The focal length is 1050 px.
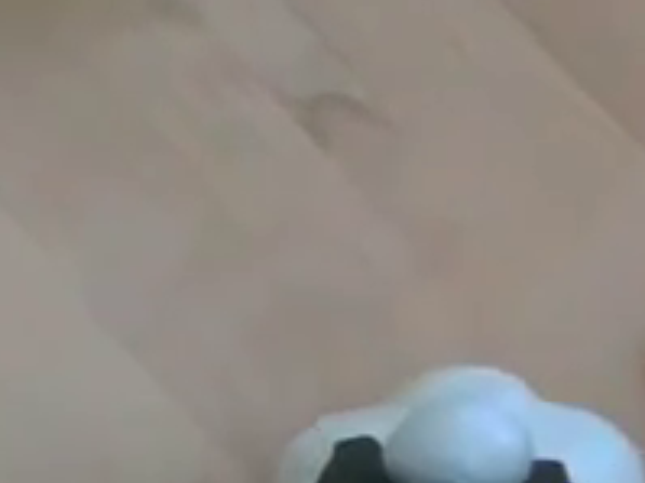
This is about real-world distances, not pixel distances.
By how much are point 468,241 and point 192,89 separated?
5.3cm

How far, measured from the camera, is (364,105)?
0.186 metres

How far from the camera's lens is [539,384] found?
17.2 centimetres

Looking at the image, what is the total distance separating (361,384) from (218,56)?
62mm

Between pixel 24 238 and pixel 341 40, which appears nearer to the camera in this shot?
pixel 24 238

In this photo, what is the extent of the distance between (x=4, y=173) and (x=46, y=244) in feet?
0.045

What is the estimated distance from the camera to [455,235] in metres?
0.180

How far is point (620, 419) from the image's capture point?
0.566 ft

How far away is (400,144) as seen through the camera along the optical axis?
0.184 m

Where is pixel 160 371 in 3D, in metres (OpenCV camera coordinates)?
(-0.025, 0.020, 0.163)

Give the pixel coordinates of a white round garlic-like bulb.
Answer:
(461, 448)

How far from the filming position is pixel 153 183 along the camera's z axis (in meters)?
0.174

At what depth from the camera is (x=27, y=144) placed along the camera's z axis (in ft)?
0.568

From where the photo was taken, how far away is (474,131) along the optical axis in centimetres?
18.7

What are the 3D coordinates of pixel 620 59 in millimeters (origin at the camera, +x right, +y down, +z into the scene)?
(56, -34, 198)
